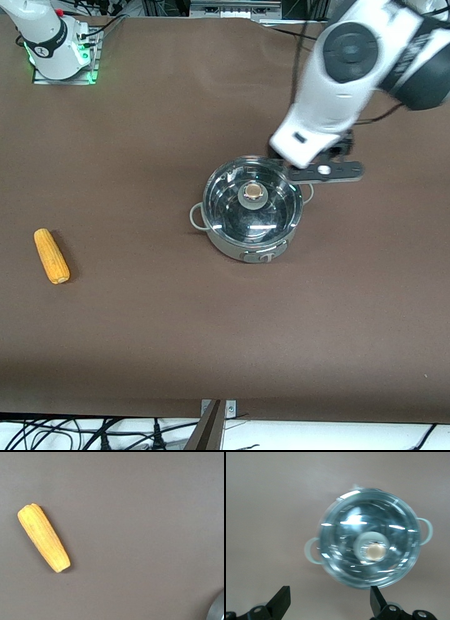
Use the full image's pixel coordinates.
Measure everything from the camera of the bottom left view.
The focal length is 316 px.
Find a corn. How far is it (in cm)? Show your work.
Location: (44, 537)
Endpoints: (24, 506), (64, 569)
Apparent size = sqrt((64 - 24)**2 + (569 - 506)**2) = 75 px
True size ~ 15.6 cm
Depth = focal length * true size / apparent size = 316 * 15.6 / 75 = 65.7 cm
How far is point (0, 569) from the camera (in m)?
0.695
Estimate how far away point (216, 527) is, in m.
0.693
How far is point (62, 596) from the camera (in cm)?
69.8
